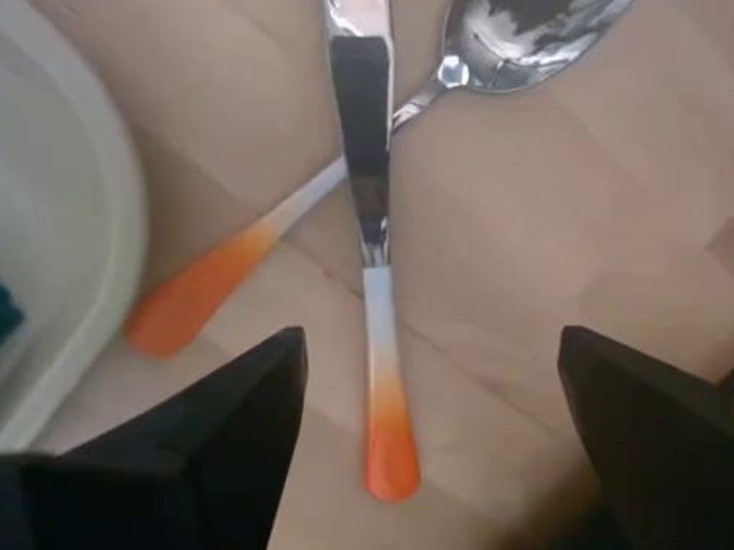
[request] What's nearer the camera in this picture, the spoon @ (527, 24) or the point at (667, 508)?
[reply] The point at (667, 508).
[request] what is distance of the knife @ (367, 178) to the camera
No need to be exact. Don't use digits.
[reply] One hundred sixty-five millimetres.
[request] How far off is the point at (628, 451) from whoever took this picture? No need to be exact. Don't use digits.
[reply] Seventy-six millimetres.
